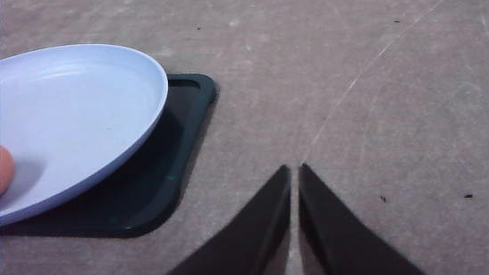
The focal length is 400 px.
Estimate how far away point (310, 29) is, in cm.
44.8
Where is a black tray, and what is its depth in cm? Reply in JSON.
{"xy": [137, 197], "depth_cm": 25.7}
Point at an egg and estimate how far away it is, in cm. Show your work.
Pixel: (5, 160)
Edges: (7, 149), (7, 189)
Size in the image = 189 − 149 = 40 px
Physical size ≈ 2.5 cm
Distance from the camera = focal length × physical size ÷ size in the image = 400 × 2.5 ÷ 40 = 25.0 cm
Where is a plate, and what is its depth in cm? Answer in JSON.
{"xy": [81, 105], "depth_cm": 33.3}
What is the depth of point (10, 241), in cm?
23.9
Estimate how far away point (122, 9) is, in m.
0.510
